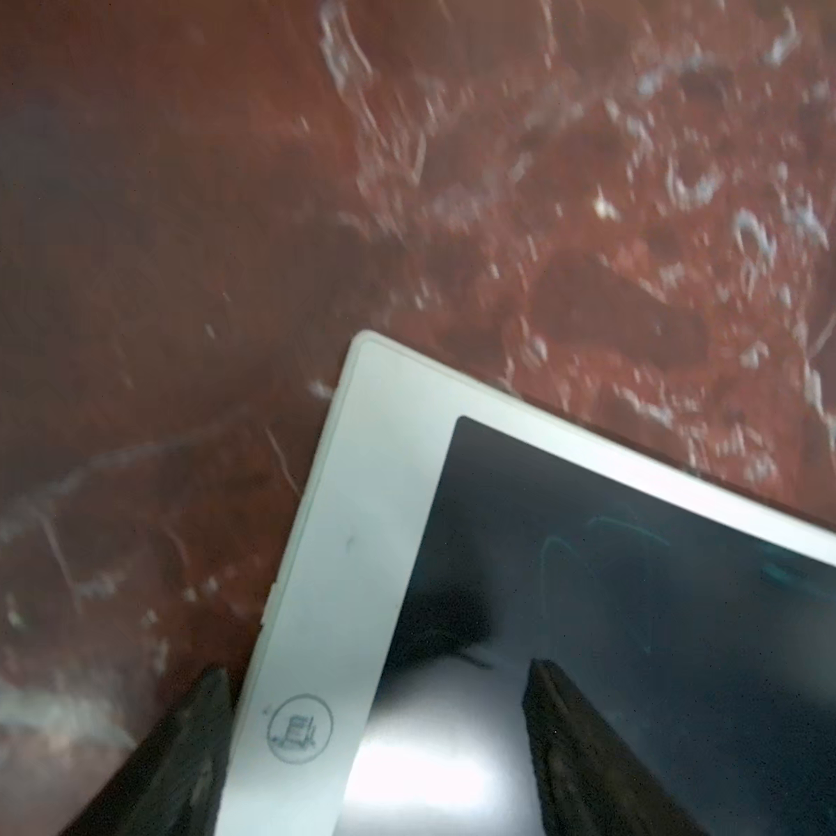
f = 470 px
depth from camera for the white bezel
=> about 0.103 meters
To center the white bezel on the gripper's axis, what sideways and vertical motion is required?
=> right 0.005 meters / up 0.045 meters
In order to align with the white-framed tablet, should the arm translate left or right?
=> right
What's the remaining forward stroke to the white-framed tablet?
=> about 0.026 meters
